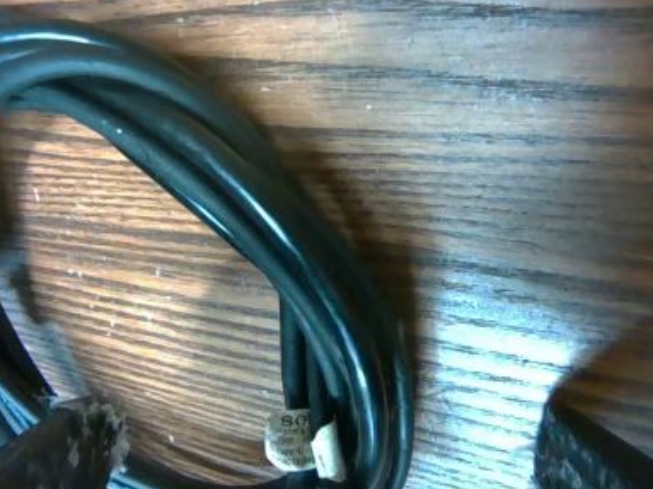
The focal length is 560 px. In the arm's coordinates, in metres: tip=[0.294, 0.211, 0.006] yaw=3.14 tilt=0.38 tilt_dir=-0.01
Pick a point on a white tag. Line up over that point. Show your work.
White tag: at (290, 457)
Where the gripper would land: (343, 409)
Offset right in the picture ≈ -0.009 m
Offset up in the picture ≈ -0.011 m
Picture right, in the arm's axes = (cos(yaw), sin(yaw)) = (cos(3.14), sin(3.14)) = (-1.000, 0.002)
Picture up, in the arm's axes = (-sin(yaw), cos(yaw)) = (-0.002, -1.000)
Move = offset right × picture right + offset up × picture up = -0.009 × (-1.000, 0.002) + (-0.011) × (-0.002, -1.000) = (0.009, 0.011) m
New position = tip + move = (0.294, 0.211) + (0.009, 0.011) = (0.303, 0.222) m
Length of the move = √(0.009² + 0.011²) = 0.014 m
Lined up already (within 0.02 m)? 0.014 < 0.02, so yes
